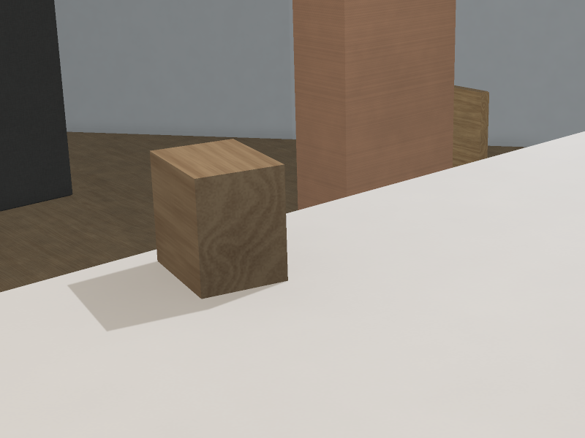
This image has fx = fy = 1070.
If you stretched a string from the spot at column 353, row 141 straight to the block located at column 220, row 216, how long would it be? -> roughly 115 cm
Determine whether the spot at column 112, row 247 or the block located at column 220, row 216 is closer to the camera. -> the block located at column 220, row 216
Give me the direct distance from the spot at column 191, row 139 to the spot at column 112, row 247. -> roughly 114 cm
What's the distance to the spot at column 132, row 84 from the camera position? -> roughly 385 cm
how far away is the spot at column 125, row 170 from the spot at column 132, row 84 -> roughly 53 cm
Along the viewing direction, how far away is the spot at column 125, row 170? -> roughly 344 cm
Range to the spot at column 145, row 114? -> roughly 388 cm
